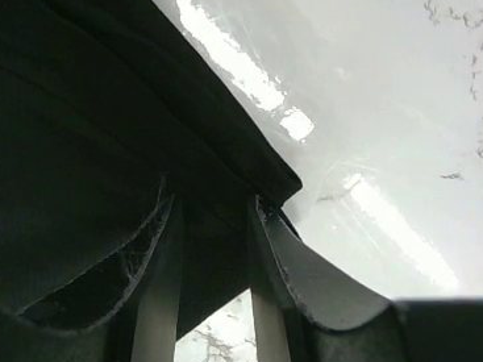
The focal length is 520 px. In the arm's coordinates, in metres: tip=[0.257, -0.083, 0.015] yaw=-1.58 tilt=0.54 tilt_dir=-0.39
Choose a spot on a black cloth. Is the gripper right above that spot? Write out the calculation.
Black cloth: at (4, 104)
Where the gripper would land: (208, 199)
Gap right in the image ≈ -0.053 m
Gap up in the image ≈ 0.034 m
Image right, in the arm's axes = (cos(yaw), sin(yaw)) = (cos(-1.58), sin(-1.58)) = (-0.009, -1.000)
Image up, in the arm's axes = (-sin(yaw), cos(yaw)) = (1.000, -0.009)
Move = gap right × image right + gap up × image up = -0.053 × (-0.009, -1.000) + 0.034 × (1.000, -0.009) = (0.034, 0.053) m
Goal = tip + move = (0.257, -0.083) + (0.034, 0.053) = (0.291, -0.030) m
Length of the move = √(0.034² + 0.053²) = 0.063 m
Lined up (within 0.02 m)? 0.063 ≥ 0.02, so no
